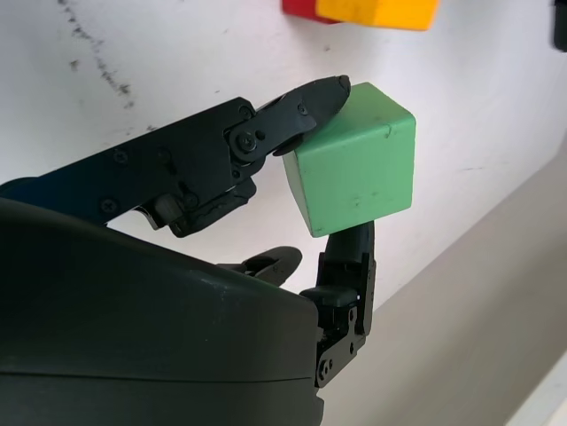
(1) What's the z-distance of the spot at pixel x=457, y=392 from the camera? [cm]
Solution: The camera is 78.2 cm from the spot at pixel x=457, y=392.
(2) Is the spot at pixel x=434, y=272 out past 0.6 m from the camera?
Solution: yes
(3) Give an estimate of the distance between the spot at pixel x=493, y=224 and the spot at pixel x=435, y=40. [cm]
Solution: I'd say 87.8 cm.
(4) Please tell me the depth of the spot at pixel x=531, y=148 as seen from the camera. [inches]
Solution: It's roughly 31.4 in from the lens.
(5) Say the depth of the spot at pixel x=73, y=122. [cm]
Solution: The camera is 20.6 cm from the spot at pixel x=73, y=122.
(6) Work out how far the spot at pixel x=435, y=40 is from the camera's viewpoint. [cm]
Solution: It's roughly 37.1 cm from the lens.
